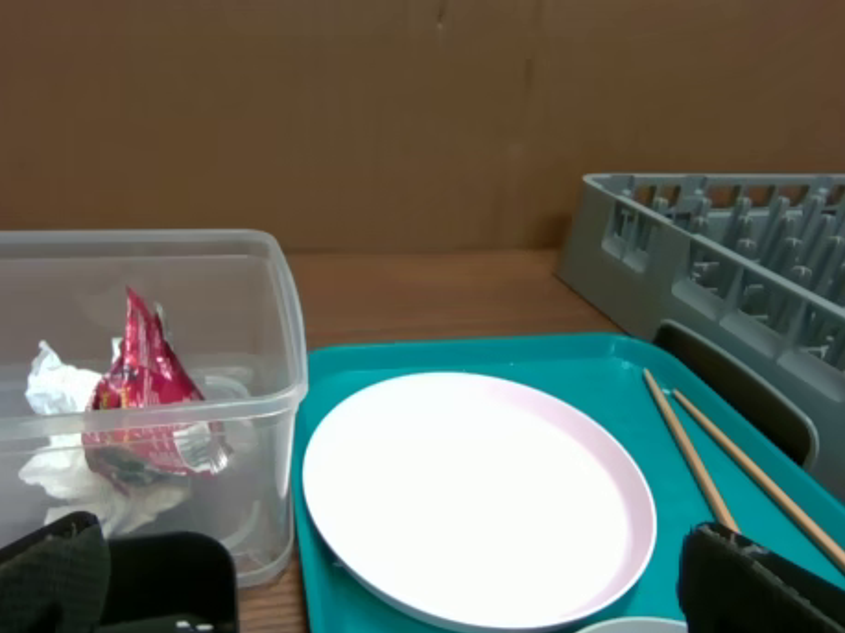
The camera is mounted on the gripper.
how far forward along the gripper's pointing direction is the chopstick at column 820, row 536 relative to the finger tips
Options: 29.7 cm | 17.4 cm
17.4 cm
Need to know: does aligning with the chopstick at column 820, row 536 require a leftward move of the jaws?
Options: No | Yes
No
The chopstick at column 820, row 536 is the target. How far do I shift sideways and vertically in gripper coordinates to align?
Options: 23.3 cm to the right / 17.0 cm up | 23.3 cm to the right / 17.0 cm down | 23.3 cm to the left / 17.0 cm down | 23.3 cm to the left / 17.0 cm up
23.3 cm to the right / 17.0 cm down
